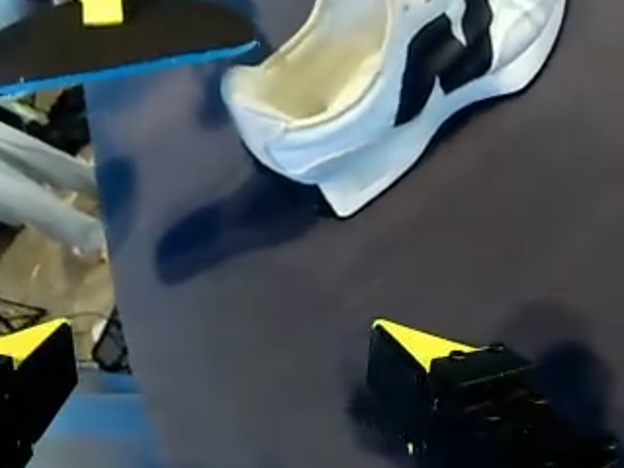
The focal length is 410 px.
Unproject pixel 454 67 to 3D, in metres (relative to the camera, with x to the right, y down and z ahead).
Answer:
(0.090, -0.095, 0.224)

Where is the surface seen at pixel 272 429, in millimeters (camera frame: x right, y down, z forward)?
(-22, 143, 276)

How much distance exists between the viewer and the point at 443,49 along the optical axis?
216 millimetres

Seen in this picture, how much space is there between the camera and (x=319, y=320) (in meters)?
0.285

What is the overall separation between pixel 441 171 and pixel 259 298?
0.534ft

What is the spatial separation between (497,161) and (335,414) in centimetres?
19.4

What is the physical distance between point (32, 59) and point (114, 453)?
0.649 meters

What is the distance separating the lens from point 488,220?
24.5 cm

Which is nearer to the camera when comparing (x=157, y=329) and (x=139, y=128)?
(x=157, y=329)

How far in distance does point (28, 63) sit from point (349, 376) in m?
0.263

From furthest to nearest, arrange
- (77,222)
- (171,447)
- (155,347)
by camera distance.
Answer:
(77,222) → (155,347) → (171,447)

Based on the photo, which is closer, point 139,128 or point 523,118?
point 523,118

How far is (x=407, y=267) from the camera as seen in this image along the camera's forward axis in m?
0.265

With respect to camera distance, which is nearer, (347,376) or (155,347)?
(347,376)

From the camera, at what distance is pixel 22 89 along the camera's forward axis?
146 millimetres

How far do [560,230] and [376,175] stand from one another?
12.8cm

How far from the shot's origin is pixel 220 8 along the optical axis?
212mm

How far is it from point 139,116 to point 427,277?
1.314 feet

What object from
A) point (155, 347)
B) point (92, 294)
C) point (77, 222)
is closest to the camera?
point (155, 347)

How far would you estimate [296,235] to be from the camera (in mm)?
313

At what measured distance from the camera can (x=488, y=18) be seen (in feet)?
0.710

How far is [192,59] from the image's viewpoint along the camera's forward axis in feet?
0.588

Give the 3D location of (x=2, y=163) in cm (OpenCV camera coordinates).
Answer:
(-121.6, -25.2, 128.1)
